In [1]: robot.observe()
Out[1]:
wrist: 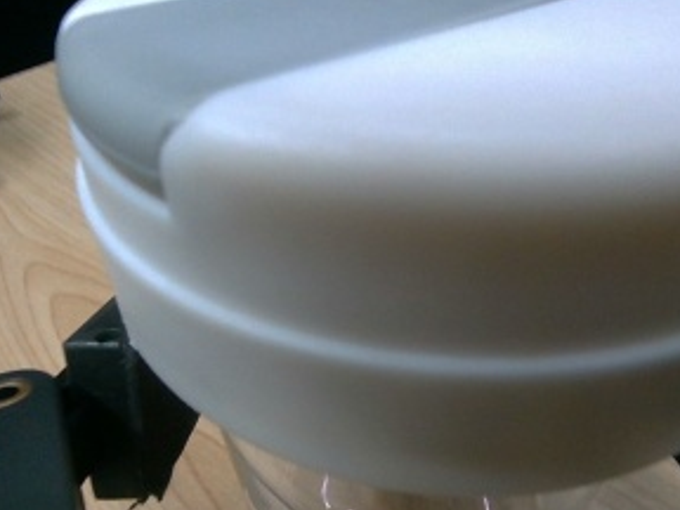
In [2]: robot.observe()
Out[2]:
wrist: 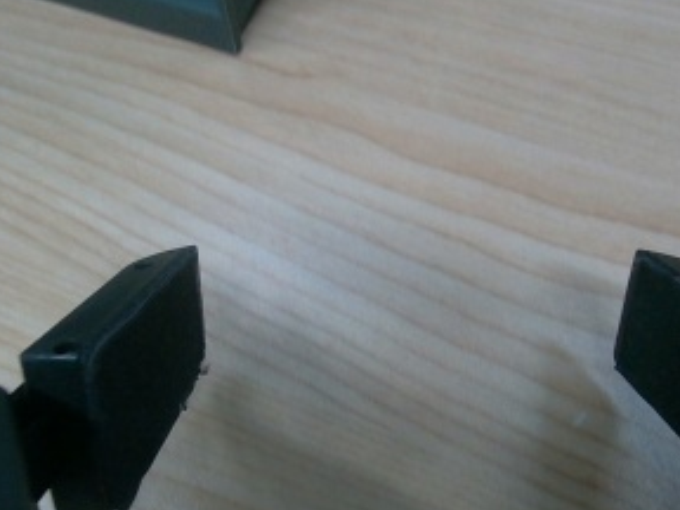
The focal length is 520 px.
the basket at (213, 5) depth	15.4 cm
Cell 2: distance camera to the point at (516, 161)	13.6 cm
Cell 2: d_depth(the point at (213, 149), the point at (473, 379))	3.5 cm
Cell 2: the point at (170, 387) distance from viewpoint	8.2 cm
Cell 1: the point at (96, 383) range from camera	7.2 cm
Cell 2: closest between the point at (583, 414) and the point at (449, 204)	the point at (583, 414)
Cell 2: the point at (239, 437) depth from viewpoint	10.3 cm
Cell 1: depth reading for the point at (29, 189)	26.7 cm
